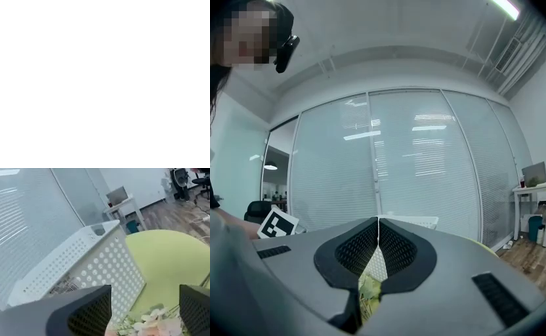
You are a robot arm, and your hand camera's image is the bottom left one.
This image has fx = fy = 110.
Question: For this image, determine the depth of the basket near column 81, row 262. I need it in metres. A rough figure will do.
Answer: approx. 0.21 m

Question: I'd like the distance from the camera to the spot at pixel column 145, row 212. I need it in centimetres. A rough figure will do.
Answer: approx. 309 cm

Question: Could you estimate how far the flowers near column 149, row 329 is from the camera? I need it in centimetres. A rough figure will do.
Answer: approx. 22 cm

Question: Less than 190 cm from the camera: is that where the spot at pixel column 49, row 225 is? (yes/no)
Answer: yes

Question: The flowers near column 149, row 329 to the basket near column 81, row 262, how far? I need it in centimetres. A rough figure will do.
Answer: approx. 21 cm

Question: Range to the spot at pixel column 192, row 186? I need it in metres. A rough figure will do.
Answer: approx. 2.32 m

